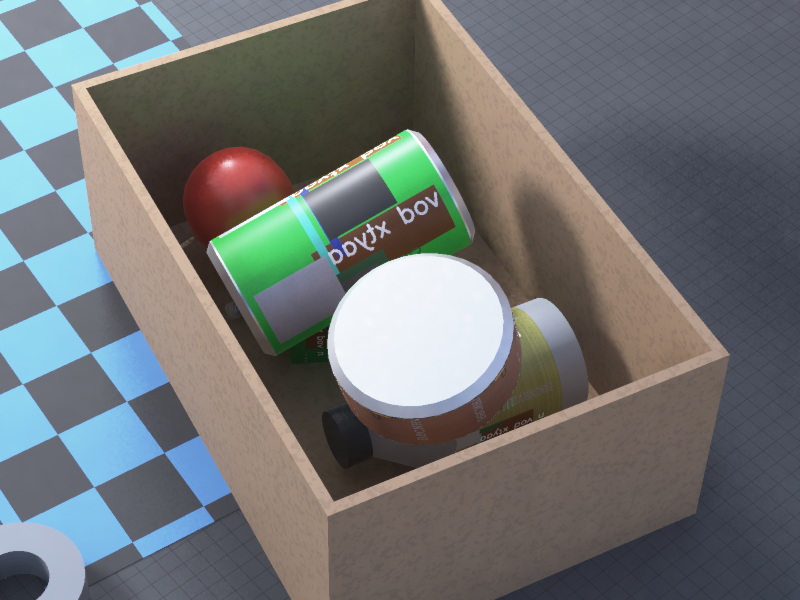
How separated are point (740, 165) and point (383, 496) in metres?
0.405

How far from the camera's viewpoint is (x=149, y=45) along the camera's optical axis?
3.935 ft

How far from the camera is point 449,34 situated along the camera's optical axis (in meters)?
1.035

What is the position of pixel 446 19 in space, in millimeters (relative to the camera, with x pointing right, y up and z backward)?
(25, 148, -1034)

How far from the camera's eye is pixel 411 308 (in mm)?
883

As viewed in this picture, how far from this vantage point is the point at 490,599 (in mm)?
931

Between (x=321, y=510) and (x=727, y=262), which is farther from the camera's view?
(x=727, y=262)

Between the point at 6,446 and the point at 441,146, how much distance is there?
11.58 inches

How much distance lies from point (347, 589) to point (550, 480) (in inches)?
4.07

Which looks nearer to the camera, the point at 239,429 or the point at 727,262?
the point at 239,429

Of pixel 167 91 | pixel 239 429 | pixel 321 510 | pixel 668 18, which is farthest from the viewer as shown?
pixel 668 18

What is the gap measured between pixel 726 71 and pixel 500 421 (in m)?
0.343

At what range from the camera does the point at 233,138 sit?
1067 mm

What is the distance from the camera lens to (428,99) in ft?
3.585

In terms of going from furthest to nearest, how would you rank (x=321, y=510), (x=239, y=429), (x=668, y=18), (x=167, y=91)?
(x=668, y=18)
(x=167, y=91)
(x=239, y=429)
(x=321, y=510)

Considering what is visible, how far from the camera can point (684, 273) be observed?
1.078 meters

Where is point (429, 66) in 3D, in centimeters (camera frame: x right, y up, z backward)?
(1.6, 12.8, -107.5)

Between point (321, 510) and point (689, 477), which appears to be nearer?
point (321, 510)

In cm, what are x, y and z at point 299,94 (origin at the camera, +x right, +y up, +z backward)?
(-5.5, 11.2, -106.8)

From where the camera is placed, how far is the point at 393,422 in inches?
34.10

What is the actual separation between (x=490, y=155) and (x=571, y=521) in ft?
0.723

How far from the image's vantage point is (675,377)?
0.871 meters

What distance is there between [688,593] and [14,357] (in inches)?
14.54
